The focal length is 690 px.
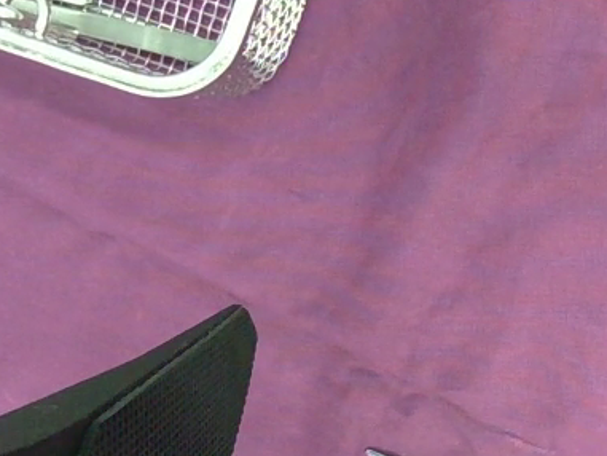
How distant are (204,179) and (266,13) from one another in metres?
0.08

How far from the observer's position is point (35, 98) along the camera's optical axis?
1.024 ft

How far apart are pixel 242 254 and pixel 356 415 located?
0.08 metres

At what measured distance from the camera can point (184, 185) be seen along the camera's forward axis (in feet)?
0.97

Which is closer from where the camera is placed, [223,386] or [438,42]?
[223,386]

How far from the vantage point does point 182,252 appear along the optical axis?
29.9 cm

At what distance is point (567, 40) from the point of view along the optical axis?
9.76 inches

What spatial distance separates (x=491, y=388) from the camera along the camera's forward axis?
0.27m

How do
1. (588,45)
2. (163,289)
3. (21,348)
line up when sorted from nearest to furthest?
(588,45), (163,289), (21,348)

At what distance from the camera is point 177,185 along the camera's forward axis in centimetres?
29.7

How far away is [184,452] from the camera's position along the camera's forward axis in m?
0.12

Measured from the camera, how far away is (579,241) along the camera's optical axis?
0.25m

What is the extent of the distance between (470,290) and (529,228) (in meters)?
0.03

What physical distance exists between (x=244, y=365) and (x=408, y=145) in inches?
5.73

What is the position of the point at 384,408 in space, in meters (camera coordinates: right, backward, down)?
(0.033, -0.279, 0.073)

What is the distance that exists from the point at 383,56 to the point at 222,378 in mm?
172

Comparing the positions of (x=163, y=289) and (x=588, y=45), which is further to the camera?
(x=163, y=289)

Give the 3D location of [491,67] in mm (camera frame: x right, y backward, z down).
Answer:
(72, -257, -62)

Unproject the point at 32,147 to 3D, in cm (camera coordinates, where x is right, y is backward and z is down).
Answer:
(-10.9, -31.4, -3.3)

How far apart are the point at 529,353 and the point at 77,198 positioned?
196 mm

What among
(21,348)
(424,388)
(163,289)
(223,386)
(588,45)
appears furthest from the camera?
(21,348)

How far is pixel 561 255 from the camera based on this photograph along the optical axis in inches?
10.02

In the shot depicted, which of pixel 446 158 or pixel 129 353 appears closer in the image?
pixel 446 158
